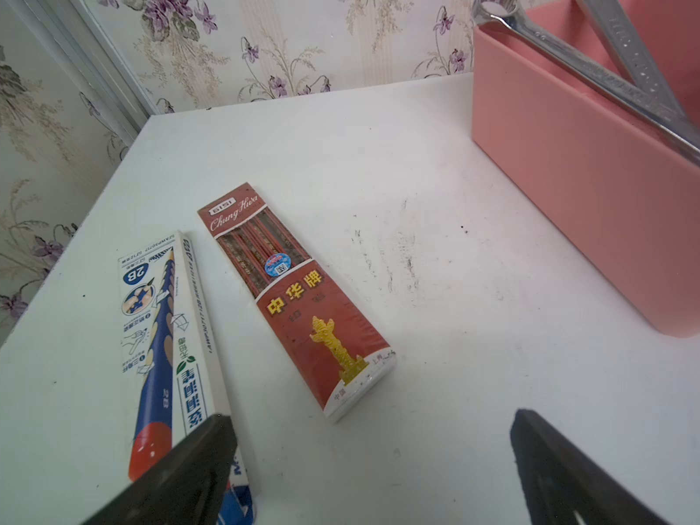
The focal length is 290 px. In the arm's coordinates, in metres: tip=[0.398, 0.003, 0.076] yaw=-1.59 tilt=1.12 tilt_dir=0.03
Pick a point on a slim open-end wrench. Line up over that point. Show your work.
Slim open-end wrench: at (578, 64)
Where the gripper would land: (389, 451)
Gap right in the image ≈ 0.141 m
Gap up in the image ≈ 0.203 m
Image right, in the arm's axes = (cos(yaw), sin(yaw)) = (cos(-1.59), sin(-1.59)) = (-0.019, -1.000)
Image up, in the arm's axes = (-sin(yaw), cos(yaw)) = (1.000, -0.019)
Move = gap right × image right + gap up × image up = 0.141 × (-0.019, -1.000) + 0.203 × (1.000, -0.019) = (0.200, -0.145) m
Goal = tip + move = (0.398, 0.003) + (0.200, -0.145) = (0.598, -0.142) m
Distance to move = √(0.200² + (-0.145)²) = 0.247 m
Lined up before moving (within 0.02 m)? 0.247 ≥ 0.02, so no
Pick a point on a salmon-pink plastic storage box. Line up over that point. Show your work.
Salmon-pink plastic storage box: at (698, 254)
Where the gripper would land: (389, 451)
Gap right in the image ≈ 0.146 m
Gap up in the image ≈ 0.064 m
Image right, in the arm's axes = (cos(yaw), sin(yaw)) = (cos(-1.59), sin(-1.59)) = (-0.019, -1.000)
Image up, in the arm's axes = (-sin(yaw), cos(yaw)) = (1.000, -0.019)
Move = gap right × image right + gap up × image up = 0.146 × (-0.019, -1.000) + 0.064 × (1.000, -0.019) = (0.061, -0.147) m
Goal = tip + move = (0.398, 0.003) + (0.061, -0.147) = (0.459, -0.144) m
Distance to move = √(0.061² + (-0.147)²) = 0.159 m
Lined up before moving (within 0.02 m)? 0.159 ≥ 0.02, so no
